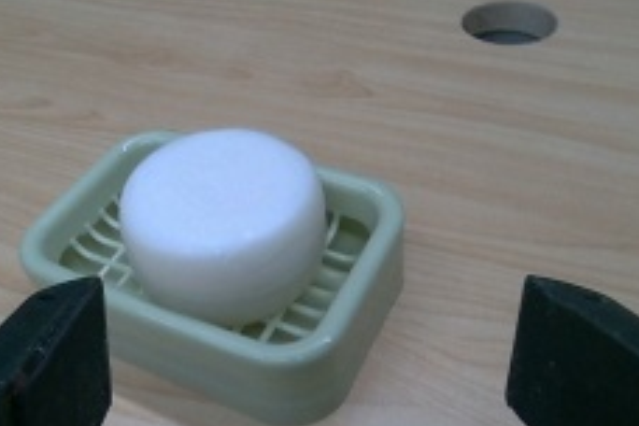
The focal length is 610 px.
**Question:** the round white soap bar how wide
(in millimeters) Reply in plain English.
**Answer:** Just about 61 mm.

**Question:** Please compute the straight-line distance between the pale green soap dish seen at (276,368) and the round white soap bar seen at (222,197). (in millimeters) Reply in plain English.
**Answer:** Best guess: 54 mm.

